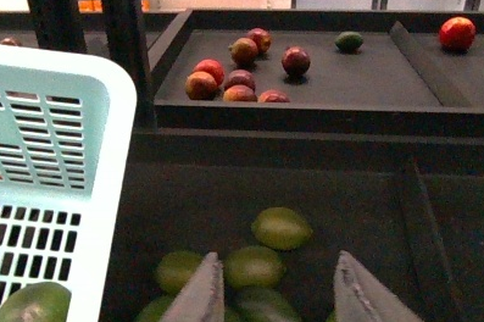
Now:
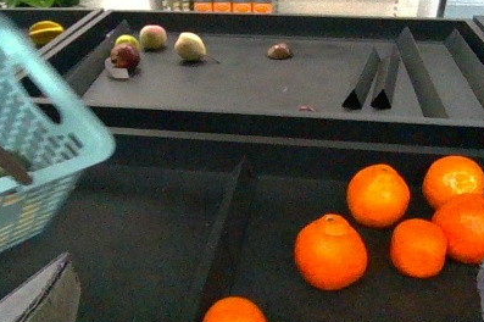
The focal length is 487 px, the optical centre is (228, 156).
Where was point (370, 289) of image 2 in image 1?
hidden
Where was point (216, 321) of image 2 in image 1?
out of view
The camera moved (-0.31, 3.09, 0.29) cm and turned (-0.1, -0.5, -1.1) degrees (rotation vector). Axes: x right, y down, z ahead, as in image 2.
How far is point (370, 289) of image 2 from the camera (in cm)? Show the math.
Same point in image 1: hidden, so can't triangulate
Estimated depth ≈ 65.4 cm
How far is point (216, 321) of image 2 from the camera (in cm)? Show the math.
Same point in image 1: out of view, so can't triangulate
Estimated depth ≈ 53.6 cm
